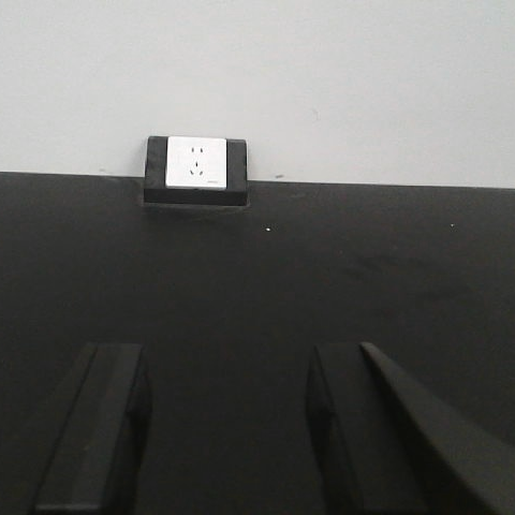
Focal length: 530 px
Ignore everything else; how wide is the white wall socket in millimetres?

85 millimetres

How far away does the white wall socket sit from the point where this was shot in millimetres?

767 millimetres

